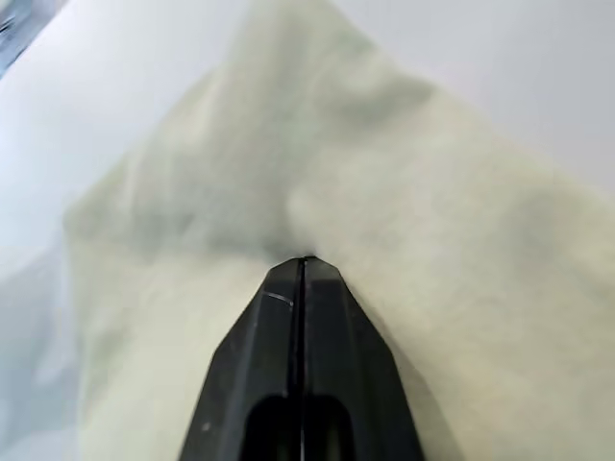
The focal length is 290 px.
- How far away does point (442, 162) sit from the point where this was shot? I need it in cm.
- Maybe 7.9 centimeters.
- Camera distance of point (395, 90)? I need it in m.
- Approximately 0.088 meters.
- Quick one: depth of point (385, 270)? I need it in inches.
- 3.1 inches or so.
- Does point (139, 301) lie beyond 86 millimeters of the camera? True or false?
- True
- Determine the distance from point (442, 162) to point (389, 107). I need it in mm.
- My estimate is 24 millimeters.
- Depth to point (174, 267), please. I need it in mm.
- Maybe 116 millimeters.
